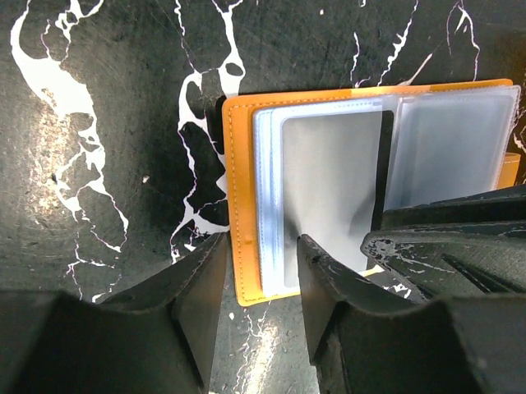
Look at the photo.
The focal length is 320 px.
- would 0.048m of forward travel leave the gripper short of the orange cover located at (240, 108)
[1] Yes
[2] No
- 2
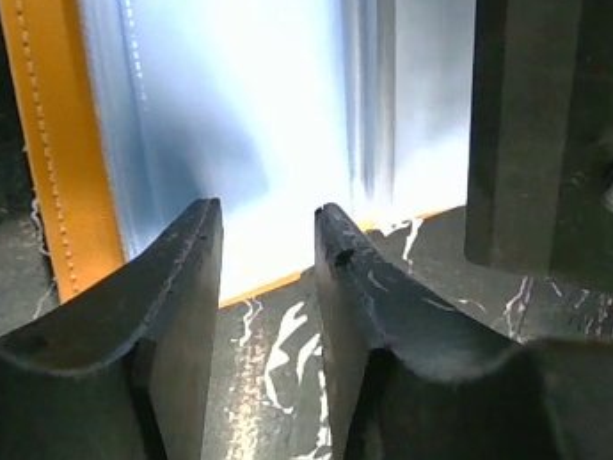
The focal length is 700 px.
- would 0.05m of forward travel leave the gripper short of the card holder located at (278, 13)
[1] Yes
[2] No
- 2
